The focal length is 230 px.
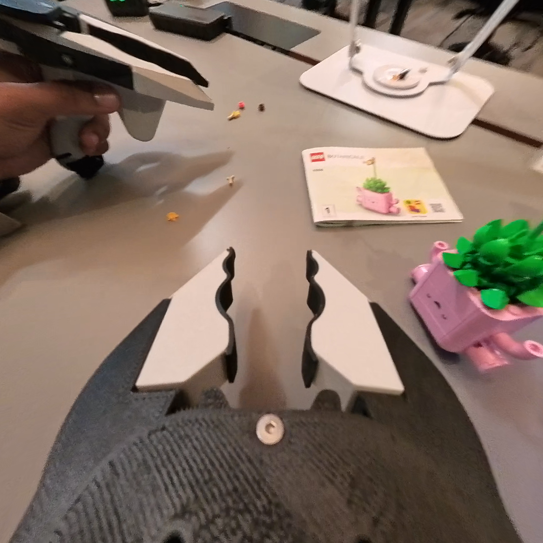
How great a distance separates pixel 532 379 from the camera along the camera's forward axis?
147 mm

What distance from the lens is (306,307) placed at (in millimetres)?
172

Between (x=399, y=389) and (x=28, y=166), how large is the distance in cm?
30.6

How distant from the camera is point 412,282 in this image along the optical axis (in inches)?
7.09

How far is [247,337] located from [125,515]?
4.88 inches

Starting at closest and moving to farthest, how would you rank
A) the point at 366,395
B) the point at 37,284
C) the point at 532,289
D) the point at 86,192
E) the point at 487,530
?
the point at 487,530 → the point at 366,395 → the point at 532,289 → the point at 37,284 → the point at 86,192

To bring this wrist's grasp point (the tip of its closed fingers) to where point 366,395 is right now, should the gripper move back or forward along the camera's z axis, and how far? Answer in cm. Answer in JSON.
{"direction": "back", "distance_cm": 9.2}

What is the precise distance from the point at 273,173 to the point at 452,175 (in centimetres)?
18.6

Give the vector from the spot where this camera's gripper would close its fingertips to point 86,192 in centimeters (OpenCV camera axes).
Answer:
(-18.7, -6.6, 7.9)

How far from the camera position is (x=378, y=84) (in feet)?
1.001

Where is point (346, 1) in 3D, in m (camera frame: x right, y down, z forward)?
(0.782, -2.799, 2.362)

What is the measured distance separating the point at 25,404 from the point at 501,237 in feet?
0.974

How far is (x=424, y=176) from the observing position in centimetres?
23.2

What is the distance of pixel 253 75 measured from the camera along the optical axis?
338 mm

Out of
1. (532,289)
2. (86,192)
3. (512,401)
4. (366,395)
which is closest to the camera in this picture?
(366,395)

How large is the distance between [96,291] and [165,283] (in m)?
0.054

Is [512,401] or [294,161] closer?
[512,401]

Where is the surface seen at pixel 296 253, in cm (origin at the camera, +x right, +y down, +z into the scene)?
(2.1, -1.5, 19.5)

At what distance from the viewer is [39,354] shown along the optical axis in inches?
6.27

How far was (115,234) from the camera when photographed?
207mm

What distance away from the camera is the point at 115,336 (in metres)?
0.164

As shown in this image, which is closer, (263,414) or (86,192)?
(263,414)

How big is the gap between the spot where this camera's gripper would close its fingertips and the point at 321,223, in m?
0.075

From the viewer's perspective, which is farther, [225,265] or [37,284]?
[37,284]

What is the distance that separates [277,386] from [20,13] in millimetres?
278

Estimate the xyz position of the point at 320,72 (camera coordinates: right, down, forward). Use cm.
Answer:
(7.1, -28.9, 33.2)

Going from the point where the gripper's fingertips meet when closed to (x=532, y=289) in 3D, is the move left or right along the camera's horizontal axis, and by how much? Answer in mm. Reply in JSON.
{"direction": "right", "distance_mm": 126}
